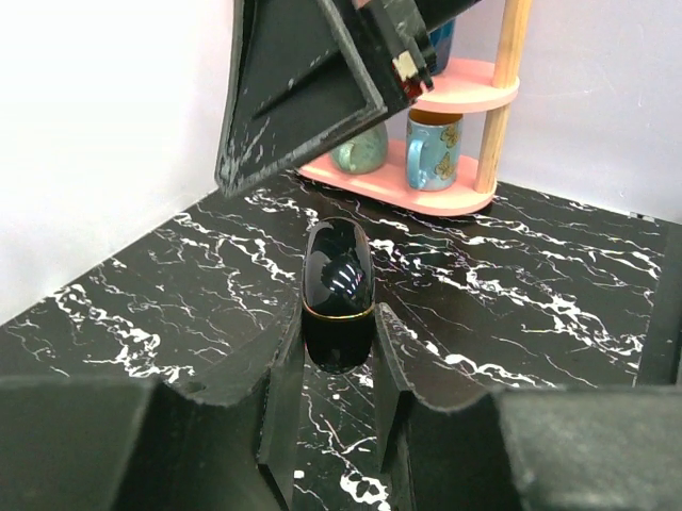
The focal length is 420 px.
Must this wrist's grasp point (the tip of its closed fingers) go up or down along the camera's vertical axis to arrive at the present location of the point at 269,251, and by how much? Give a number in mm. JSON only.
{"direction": "up", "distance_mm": 31}

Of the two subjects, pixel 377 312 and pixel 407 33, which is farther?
pixel 407 33

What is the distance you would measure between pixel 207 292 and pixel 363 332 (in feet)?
1.635

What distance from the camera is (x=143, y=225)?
0.690 meters

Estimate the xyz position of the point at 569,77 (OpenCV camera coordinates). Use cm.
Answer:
(36.0, -28.9, 65.2)

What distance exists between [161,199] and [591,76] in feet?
2.356

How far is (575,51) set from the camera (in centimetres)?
62.8

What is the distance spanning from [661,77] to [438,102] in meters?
0.340

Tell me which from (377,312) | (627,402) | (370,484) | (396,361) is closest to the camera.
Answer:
(627,402)

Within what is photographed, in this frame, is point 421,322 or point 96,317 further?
point 96,317

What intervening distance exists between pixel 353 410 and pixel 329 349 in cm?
33.6

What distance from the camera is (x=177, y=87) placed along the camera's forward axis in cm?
64.8

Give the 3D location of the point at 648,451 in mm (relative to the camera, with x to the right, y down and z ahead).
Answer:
(23, 15, 31)

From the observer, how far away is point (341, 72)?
14.5 cm

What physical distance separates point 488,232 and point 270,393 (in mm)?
617

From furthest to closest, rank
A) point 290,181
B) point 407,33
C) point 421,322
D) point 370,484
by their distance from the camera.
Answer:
point 290,181 > point 421,322 > point 370,484 > point 407,33

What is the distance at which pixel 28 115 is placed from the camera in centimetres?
50.2

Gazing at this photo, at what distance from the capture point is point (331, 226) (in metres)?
0.144

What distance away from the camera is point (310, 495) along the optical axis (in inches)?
14.84

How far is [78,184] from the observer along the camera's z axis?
580 mm

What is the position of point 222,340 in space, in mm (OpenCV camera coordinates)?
(-150, 101, 518)

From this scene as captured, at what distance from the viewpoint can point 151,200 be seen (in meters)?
0.685

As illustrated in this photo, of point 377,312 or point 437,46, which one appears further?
point 437,46

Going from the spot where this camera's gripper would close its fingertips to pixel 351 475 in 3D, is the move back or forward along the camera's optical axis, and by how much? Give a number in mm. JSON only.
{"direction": "forward", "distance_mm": 238}

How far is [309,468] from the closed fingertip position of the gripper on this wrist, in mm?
307

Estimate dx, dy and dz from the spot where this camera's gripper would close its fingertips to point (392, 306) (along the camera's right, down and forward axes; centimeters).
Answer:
(6.7, 4.2, 39.3)

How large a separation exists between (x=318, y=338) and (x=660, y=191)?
77.4 cm
